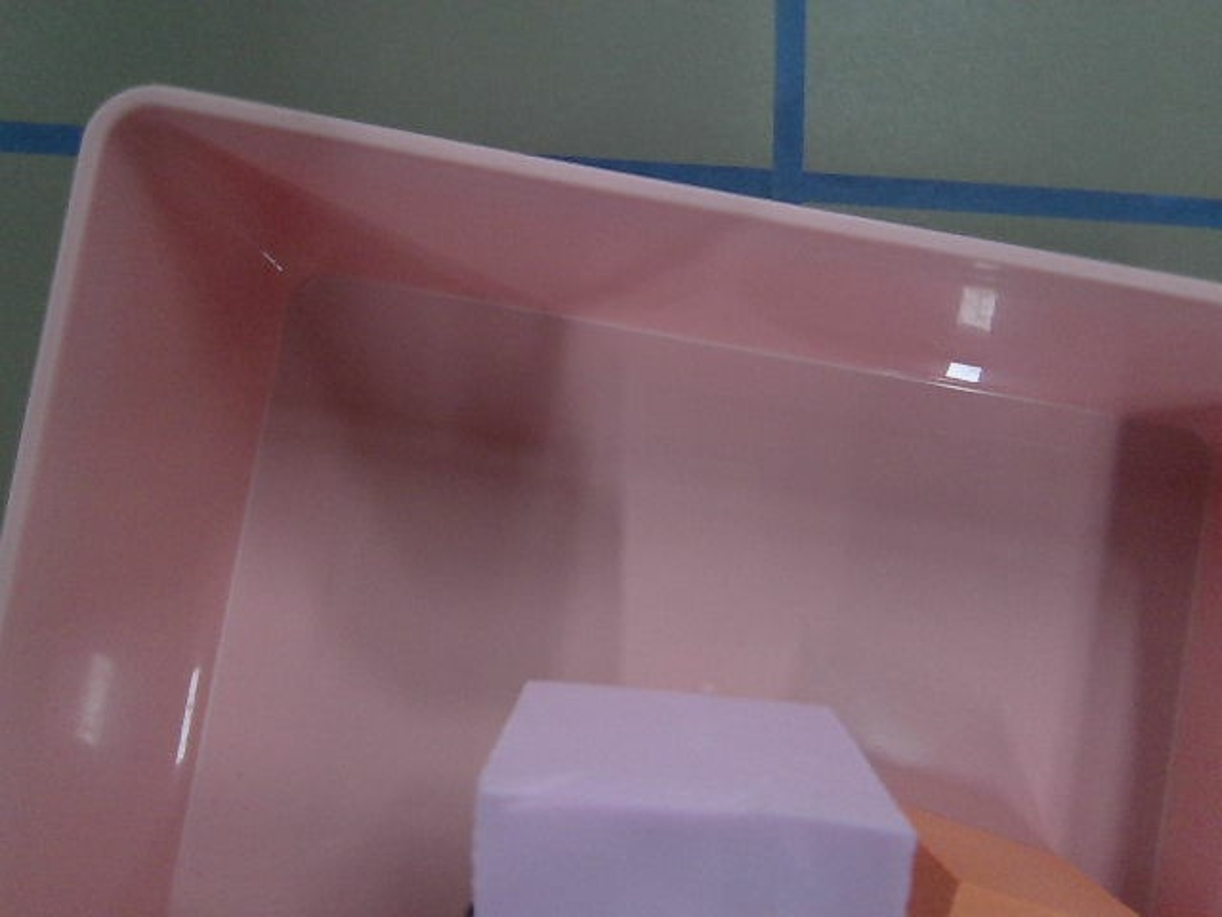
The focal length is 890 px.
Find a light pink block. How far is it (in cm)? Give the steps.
Position in the image: (631, 803)
Endpoints: (478, 799), (890, 799)
Size in the image = 890 - 478 = 412 px
True size ≈ 5.4 cm
Distance from the camera = focal length * true size / size in the image = 890 * 5.4 / 412 = 11.7 cm
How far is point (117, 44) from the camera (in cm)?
28.6
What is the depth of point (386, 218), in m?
0.227
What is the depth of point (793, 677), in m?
0.280
